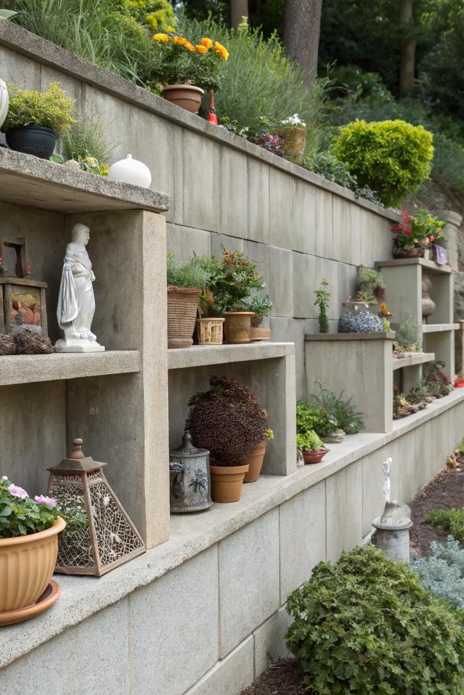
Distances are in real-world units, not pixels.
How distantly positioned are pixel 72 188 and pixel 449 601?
352 centimetres

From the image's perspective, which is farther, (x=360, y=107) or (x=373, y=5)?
(x=373, y=5)

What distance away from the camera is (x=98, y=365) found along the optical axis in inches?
103

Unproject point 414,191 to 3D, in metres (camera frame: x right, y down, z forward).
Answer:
(2.12, -1.82, 8.67)

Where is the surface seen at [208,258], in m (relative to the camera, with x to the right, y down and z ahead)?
(-0.14, -0.53, 4.44)

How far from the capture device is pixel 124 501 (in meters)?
2.92

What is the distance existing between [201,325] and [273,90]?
3420 mm

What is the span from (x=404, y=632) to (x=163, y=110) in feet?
9.36

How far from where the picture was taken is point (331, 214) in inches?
260

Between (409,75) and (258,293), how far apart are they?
1327cm

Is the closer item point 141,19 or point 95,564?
point 95,564

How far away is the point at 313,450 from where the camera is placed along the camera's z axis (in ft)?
15.4

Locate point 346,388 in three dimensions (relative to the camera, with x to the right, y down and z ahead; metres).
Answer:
(0.95, 0.34, 6.15)

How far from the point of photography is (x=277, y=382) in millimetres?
4299

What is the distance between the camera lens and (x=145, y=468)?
289cm

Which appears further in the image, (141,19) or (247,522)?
(141,19)

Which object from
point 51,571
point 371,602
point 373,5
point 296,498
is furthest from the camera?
point 373,5

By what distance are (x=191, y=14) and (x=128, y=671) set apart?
41.6ft

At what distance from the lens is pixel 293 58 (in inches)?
388

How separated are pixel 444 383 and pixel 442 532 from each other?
3.16 metres

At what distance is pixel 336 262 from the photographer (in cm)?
678

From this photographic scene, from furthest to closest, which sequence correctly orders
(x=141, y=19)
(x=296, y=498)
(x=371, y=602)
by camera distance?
(x=141, y=19) > (x=296, y=498) > (x=371, y=602)

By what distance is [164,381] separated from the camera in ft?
9.90
